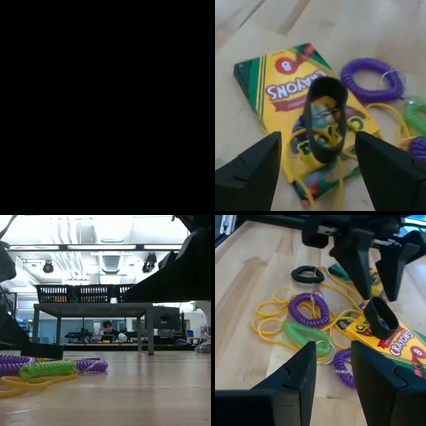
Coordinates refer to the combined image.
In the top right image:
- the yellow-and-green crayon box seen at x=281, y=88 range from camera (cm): 14.6
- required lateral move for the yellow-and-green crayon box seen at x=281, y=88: left
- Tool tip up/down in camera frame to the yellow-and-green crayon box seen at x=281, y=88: up
